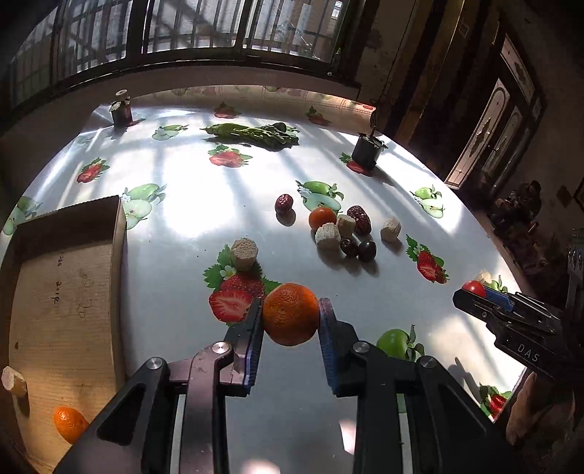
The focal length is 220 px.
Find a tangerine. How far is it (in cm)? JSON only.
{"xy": [291, 311], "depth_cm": 10.0}
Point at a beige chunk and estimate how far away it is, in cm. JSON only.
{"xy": [244, 249], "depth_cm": 21.4}
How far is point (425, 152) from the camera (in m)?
1.219
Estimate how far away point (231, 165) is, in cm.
33.2
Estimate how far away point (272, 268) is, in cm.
22.6
